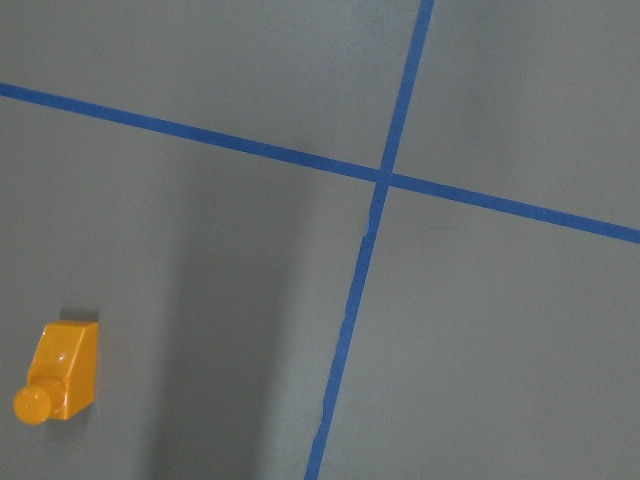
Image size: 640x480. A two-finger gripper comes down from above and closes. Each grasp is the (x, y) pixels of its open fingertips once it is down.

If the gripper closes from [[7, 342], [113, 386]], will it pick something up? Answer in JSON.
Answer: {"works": true}

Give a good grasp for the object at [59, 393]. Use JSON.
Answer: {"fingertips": [[13, 359], [106, 378]]}

